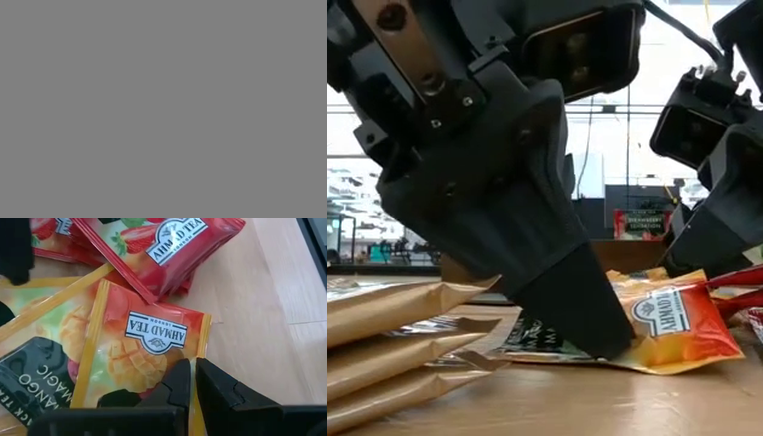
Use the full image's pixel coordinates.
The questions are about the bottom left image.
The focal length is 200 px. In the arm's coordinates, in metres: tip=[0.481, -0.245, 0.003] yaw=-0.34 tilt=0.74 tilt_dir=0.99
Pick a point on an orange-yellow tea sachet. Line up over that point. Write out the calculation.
Orange-yellow tea sachet: at (143, 348)
Going straight down, the gripper lands at: (190, 363)
Offset right in the image ≈ -0.028 m
Offset up in the image ≈ 0.003 m
Image right, in the arm's axes = (cos(yaw), sin(yaw)) = (cos(-0.34), sin(-0.34)) = (0.943, -0.333)
Image up, in the arm's axes = (-sin(yaw), cos(yaw)) = (0.333, 0.943)
Move = offset right × image right + offset up × image up = -0.028 × (0.943, -0.333) + 0.003 × (0.333, 0.943) = (-0.025, 0.012) m
Goal = tip + move = (0.481, -0.245) + (-0.025, 0.012) = (0.456, -0.233) m
Distance to move = √((-0.025)² + 0.012²) = 0.028 m
Lined up already (within 0.02 m)? 0.028 ≥ 0.02, so no
